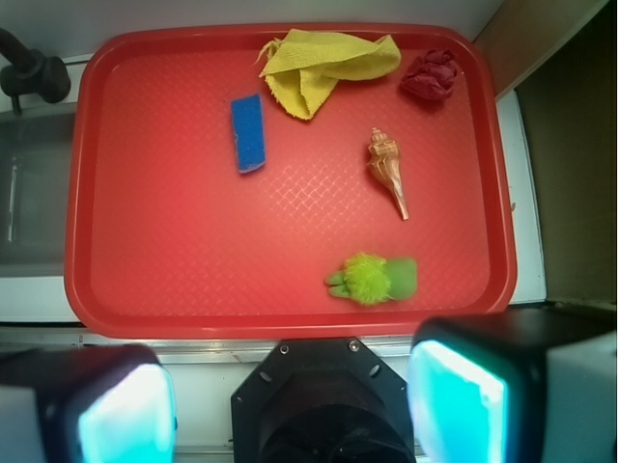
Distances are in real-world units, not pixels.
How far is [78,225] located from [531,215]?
0.447 m

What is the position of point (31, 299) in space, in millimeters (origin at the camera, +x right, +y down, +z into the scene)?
(-266, 64, 303)

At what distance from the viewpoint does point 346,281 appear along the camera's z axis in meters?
0.278

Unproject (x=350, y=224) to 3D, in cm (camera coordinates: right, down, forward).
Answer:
(5.4, -1.1, 30.3)

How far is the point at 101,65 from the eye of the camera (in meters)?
0.317

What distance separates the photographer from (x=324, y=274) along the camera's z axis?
0.297 meters

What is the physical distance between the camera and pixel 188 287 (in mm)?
296

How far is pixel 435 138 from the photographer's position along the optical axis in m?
0.315

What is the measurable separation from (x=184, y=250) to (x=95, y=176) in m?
0.121

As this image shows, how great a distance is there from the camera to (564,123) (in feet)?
0.890

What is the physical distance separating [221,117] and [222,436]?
1.006 ft

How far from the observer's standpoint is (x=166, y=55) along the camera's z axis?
1.072 feet

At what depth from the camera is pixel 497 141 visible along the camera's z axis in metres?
0.302

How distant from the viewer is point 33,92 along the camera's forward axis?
0.303m

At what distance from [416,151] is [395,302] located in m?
0.149

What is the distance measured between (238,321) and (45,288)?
20.2 centimetres

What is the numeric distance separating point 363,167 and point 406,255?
0.094m

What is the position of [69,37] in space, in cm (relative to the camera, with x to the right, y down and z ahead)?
(-24.2, -21.5, 31.3)
